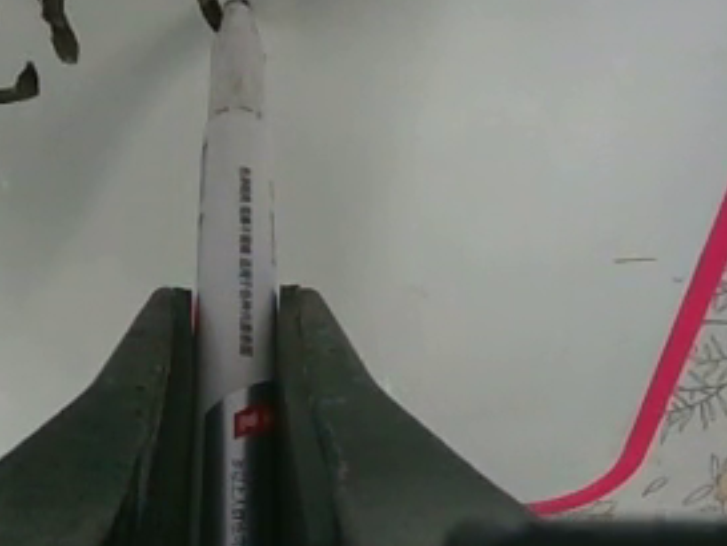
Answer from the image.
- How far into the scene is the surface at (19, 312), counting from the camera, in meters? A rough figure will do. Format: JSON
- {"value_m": 0.23}
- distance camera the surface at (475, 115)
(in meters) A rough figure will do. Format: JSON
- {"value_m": 0.21}
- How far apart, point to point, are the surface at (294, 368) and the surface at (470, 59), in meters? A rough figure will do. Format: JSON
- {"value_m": 0.10}
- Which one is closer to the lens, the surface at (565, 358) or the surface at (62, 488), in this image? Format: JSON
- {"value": "surface at (62, 488)"}
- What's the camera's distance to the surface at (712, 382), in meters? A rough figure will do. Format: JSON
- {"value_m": 0.36}
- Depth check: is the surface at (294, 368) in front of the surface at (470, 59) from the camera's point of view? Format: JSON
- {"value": true}
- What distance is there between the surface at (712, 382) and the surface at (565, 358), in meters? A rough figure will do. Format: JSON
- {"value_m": 0.10}
